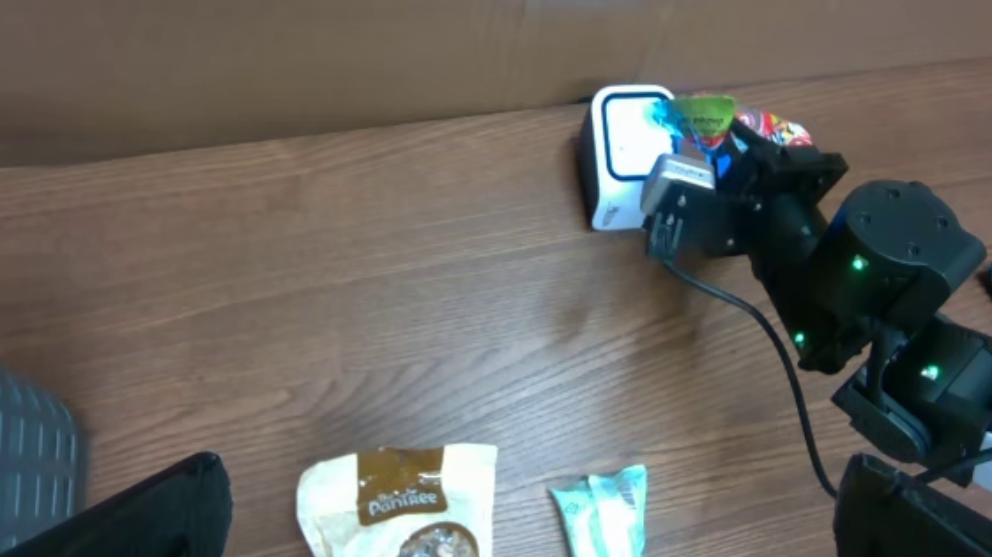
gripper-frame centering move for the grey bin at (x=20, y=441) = left by 32.0 centimetres / down by 17.6 centimetres
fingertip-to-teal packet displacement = right by 6.4 centimetres / down by 31.1 centimetres / forward by 28.3 centimetres
